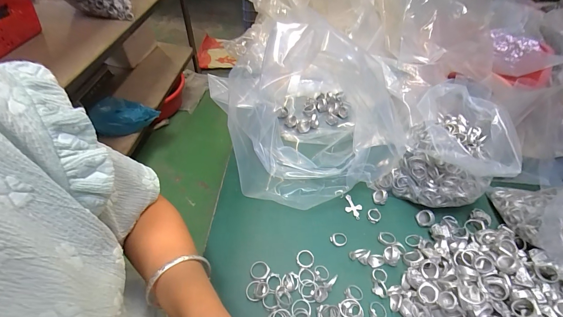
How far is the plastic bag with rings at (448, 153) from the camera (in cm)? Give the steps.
Edge pixels: (485, 98), (428, 207)
Actual size: about 19.7 cm
Apparent size = sqrt((485 - 428)^2 + (207 - 98)^2) = 123 px
Focal length: about 270 px
Distance = focal length * actual size / apparent size = 270 * 19.7 / 123 = 43.2 cm
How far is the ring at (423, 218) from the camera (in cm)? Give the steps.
Edge pixels: (415, 218), (435, 218)
Actual size: about 3.2 cm
Apparent size = 435 - 415 = 20 px
Distance = focal length * actual size / apparent size = 270 * 3.2 / 20 = 43.2 cm
